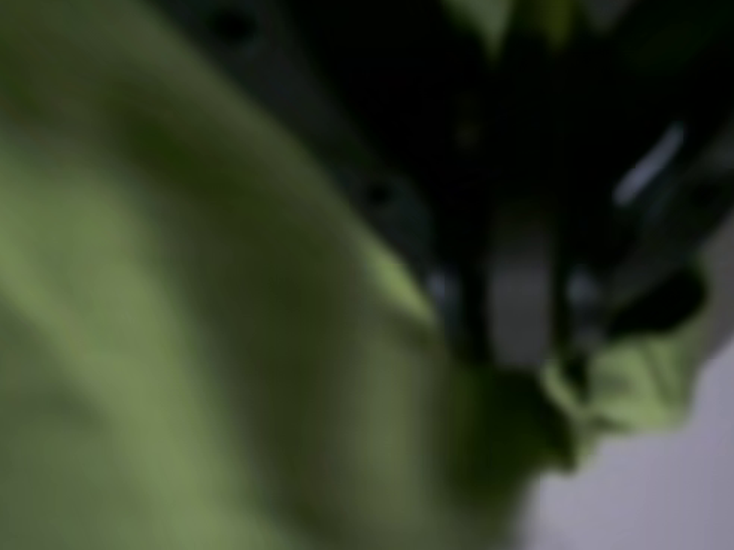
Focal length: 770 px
The range from the camera to the point at x=695, y=538 is twelve centimetres.
The actual distance between the point at x=88, y=46 and the point at x=126, y=103 is close to one centimetre.
The z-distance from the camera to the point at x=133, y=109 is twelve centimetres.
The distance from the camera to the point at x=666, y=239 is eight centimetres.
